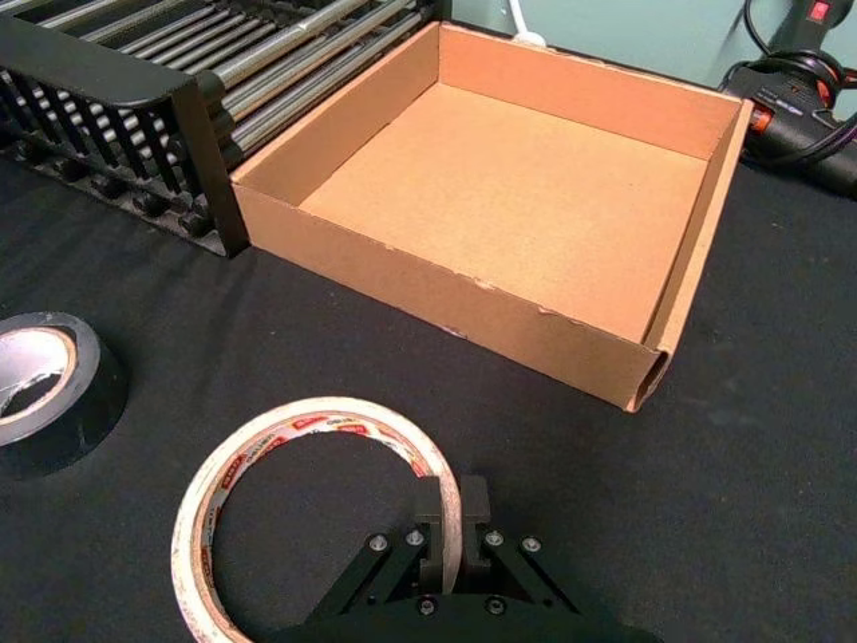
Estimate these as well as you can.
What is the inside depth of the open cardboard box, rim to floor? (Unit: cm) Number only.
3.8
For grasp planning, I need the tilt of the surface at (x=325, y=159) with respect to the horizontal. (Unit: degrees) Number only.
89
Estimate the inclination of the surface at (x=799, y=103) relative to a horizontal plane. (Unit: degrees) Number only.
30
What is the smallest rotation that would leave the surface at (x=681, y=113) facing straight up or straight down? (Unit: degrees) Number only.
87
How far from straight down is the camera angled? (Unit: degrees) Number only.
39
